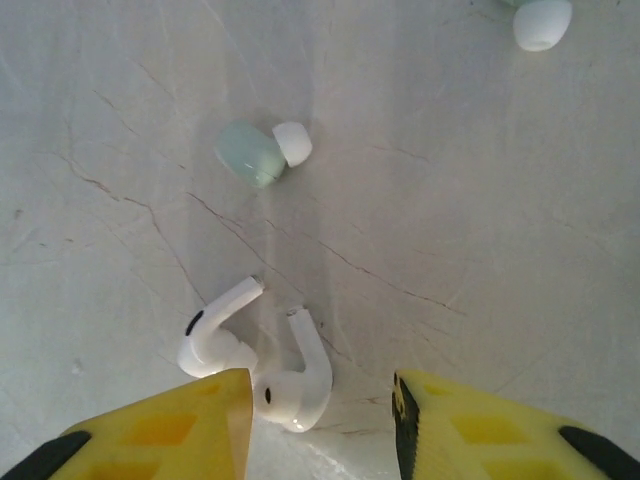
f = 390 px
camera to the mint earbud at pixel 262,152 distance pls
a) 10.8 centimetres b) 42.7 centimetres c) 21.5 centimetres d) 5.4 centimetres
a) 10.8 centimetres

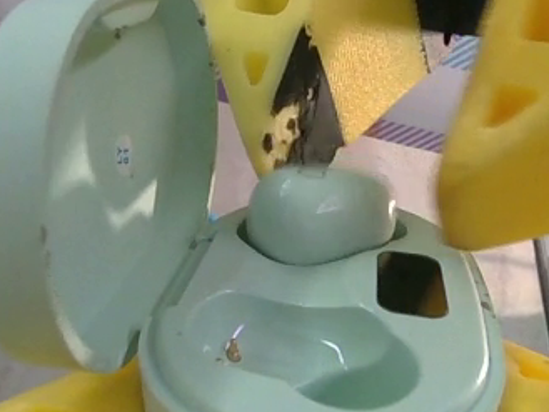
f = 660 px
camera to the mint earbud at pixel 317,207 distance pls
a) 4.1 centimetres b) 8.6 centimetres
b) 8.6 centimetres

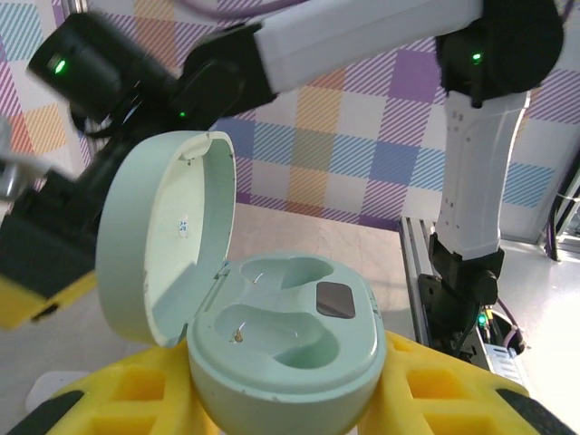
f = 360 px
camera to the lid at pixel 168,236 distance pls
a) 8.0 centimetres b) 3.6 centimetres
a) 8.0 centimetres

